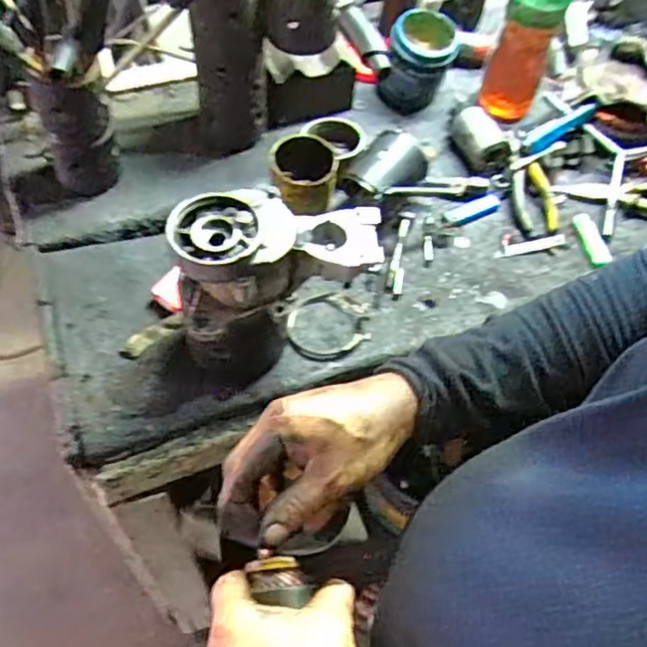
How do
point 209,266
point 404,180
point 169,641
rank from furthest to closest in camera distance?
point 169,641 → point 404,180 → point 209,266

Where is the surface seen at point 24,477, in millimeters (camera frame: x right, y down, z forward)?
(-632, 325, 1397)

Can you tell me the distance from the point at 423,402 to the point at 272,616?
16.3 centimetres

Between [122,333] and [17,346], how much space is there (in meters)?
0.95

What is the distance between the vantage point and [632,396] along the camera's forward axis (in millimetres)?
415

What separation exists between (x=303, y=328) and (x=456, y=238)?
241 mm

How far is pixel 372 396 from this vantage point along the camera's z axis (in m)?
0.46

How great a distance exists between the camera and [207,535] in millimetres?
425

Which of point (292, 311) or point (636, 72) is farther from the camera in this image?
point (636, 72)

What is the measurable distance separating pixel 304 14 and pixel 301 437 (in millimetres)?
555

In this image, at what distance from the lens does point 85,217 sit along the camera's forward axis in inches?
31.27

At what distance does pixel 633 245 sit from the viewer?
843 mm

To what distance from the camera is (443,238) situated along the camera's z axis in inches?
33.08

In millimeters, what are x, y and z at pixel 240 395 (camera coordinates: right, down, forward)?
(-89, 78, 710)

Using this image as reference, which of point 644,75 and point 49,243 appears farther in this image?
point 644,75

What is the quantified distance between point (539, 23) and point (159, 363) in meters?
0.65

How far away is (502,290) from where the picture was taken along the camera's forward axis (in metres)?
0.80

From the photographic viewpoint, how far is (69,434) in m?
0.66

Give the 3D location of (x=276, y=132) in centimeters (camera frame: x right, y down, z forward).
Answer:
(-6.4, -25.8, 89.5)

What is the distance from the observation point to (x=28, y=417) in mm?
1479

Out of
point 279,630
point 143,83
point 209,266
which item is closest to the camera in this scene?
point 279,630

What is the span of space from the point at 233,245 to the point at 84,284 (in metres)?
0.27

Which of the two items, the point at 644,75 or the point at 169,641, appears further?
the point at 169,641
